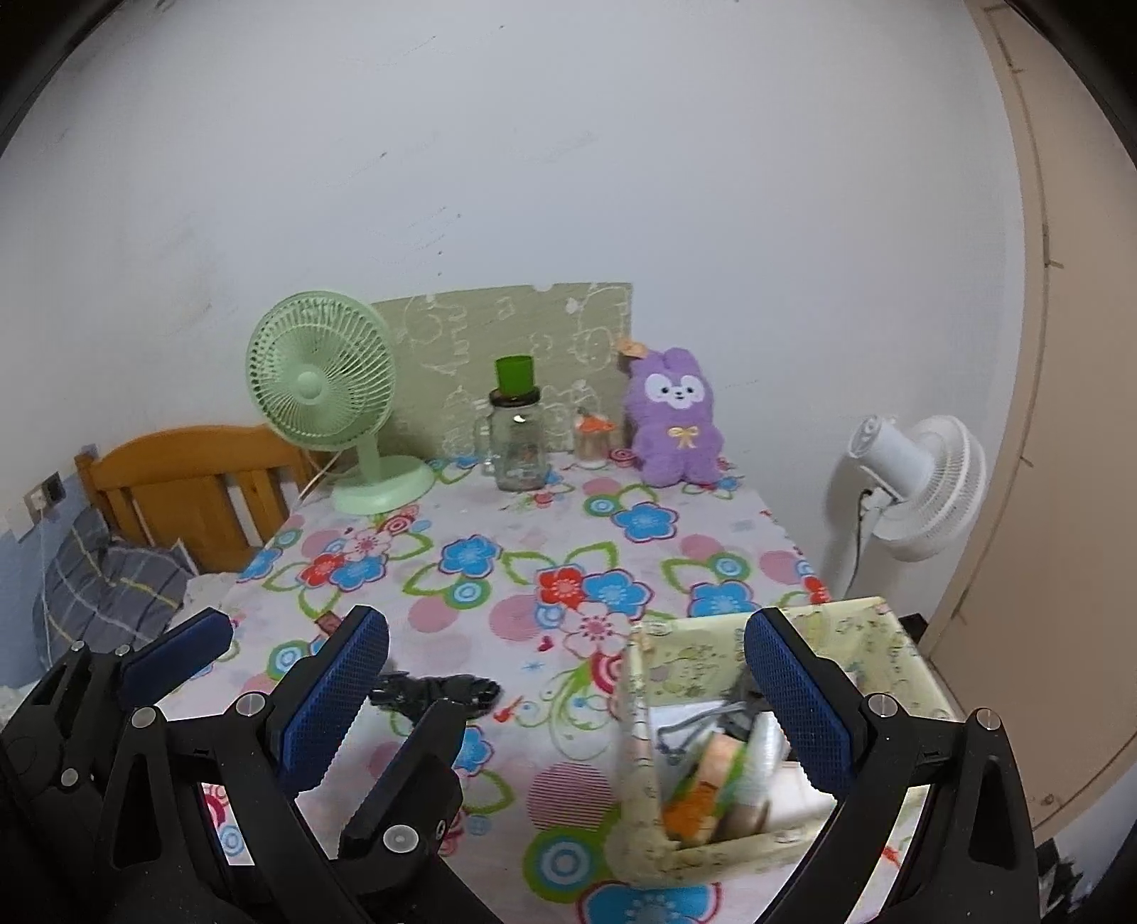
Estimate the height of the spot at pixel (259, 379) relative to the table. 0.226 m.
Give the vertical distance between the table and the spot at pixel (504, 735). 0.000 m.
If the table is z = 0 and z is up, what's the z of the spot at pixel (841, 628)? 0.079 m.
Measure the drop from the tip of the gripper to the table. 0.207 m.
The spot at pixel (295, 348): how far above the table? 0.256 m.
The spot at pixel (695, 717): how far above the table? 0.018 m.
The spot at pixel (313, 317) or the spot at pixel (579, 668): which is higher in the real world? The spot at pixel (313, 317).
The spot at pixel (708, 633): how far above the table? 0.092 m.
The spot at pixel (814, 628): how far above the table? 0.084 m.
